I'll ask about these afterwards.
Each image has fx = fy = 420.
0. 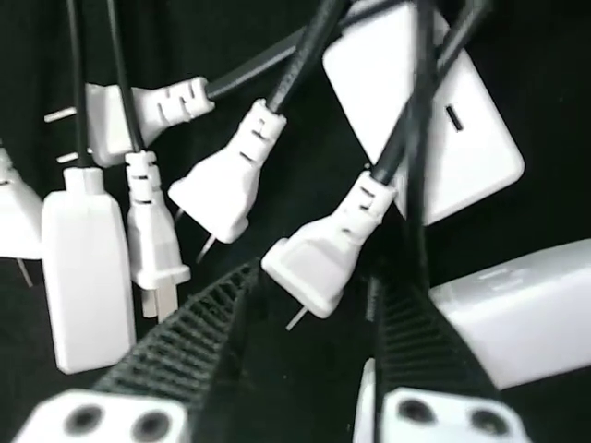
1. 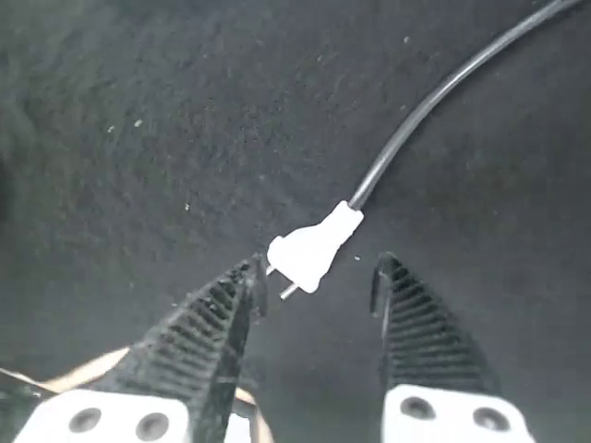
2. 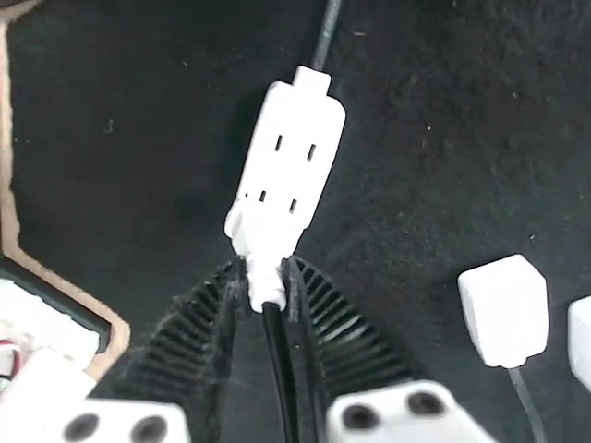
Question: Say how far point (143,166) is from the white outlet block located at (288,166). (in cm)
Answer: 6.0 centimetres

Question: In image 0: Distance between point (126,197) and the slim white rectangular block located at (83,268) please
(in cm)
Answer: 3.0 centimetres

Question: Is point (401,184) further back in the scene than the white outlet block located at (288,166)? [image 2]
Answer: Yes

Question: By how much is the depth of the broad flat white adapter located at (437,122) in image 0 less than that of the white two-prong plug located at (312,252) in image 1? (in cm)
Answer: 7.3 centimetres

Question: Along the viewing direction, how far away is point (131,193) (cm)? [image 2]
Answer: 17.1 centimetres

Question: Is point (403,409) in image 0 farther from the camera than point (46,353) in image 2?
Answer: No

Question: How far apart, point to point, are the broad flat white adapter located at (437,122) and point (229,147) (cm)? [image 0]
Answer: 5.3 centimetres

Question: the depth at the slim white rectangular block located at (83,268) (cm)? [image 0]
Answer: 11.6 centimetres

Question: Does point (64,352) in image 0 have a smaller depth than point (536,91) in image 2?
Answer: Yes

